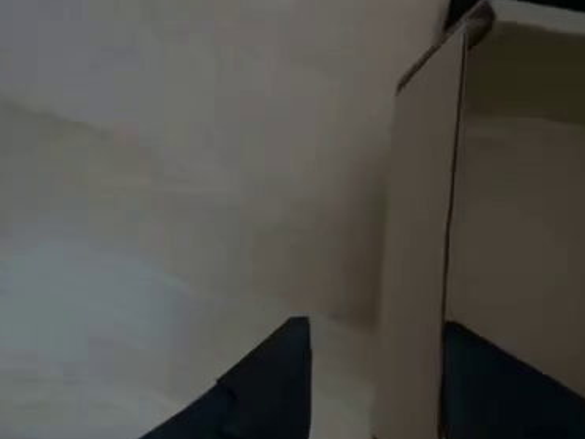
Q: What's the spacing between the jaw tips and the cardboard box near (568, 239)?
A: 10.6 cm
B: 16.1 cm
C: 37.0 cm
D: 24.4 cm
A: A: 10.6 cm
